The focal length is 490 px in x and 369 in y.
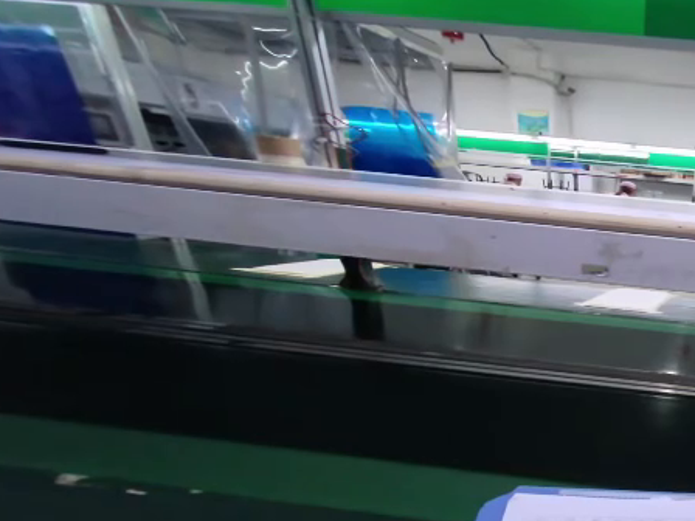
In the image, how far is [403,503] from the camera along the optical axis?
0.634 metres

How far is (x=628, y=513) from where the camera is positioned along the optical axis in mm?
322

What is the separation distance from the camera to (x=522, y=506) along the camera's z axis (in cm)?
37.3

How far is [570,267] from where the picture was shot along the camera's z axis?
13.96 inches

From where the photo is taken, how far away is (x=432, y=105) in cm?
349.0
